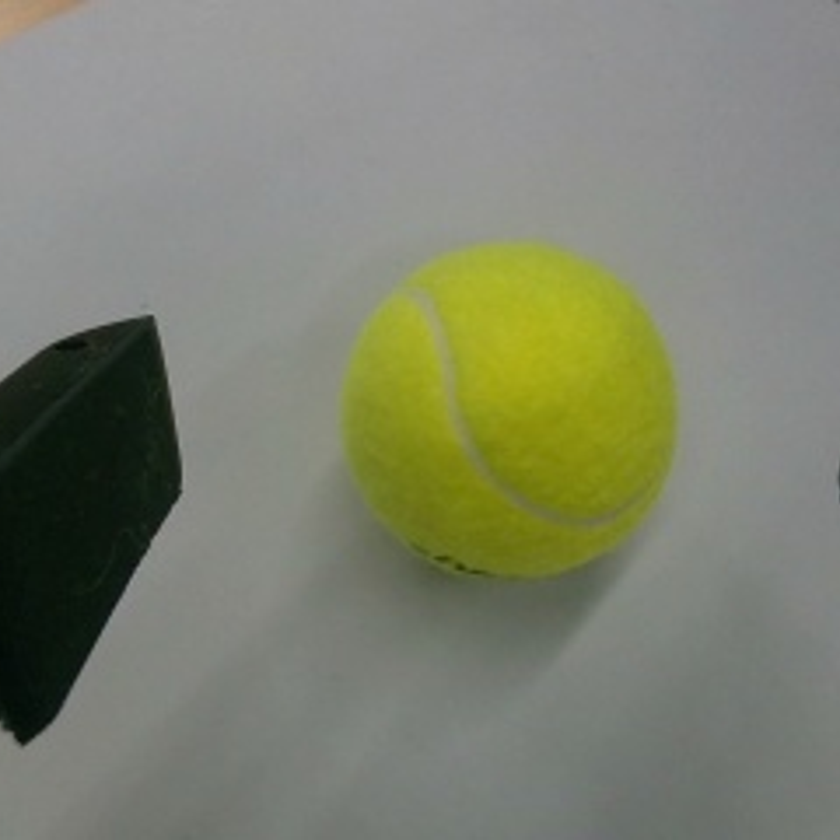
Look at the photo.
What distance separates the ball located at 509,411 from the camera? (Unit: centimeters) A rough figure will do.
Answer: Around 12 cm.
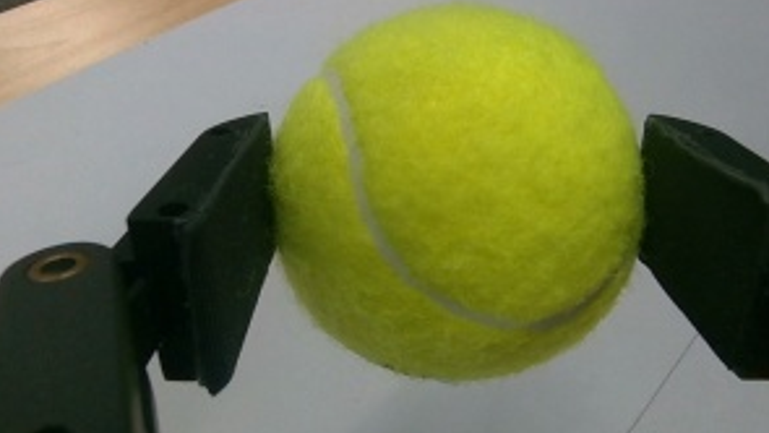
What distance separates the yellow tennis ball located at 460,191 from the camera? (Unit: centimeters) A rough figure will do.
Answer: Around 9 cm.
